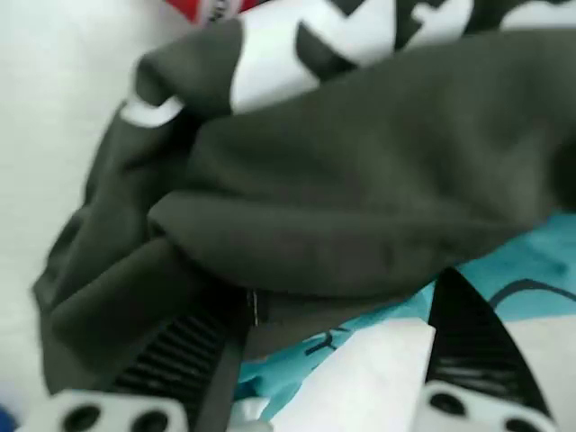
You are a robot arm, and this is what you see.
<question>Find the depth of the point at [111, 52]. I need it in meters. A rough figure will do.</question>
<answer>0.14 m.</answer>
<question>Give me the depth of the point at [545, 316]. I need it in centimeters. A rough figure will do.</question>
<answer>About 17 cm from the camera.</answer>
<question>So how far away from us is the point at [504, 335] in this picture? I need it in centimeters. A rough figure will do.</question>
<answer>Roughly 9 cm.</answer>
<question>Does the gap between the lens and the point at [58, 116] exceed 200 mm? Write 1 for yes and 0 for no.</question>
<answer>0</answer>
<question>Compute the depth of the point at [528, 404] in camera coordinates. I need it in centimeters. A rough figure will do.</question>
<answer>It's roughly 7 cm from the lens.</answer>
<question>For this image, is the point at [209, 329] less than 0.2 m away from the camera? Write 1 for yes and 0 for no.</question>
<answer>1</answer>
